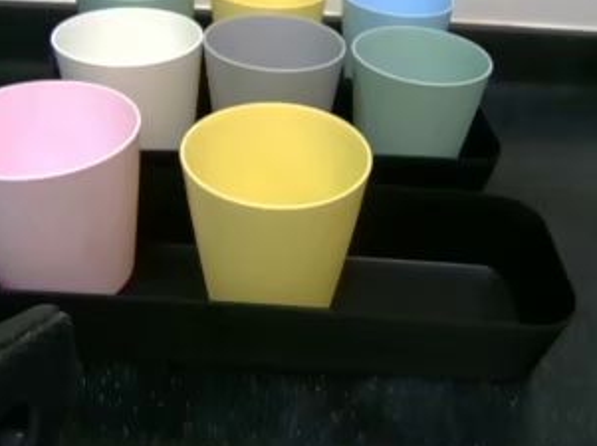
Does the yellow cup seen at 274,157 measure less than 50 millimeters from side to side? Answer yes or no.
No.
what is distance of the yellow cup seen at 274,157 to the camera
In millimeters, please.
307 millimeters.
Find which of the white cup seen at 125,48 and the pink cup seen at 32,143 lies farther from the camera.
The white cup.
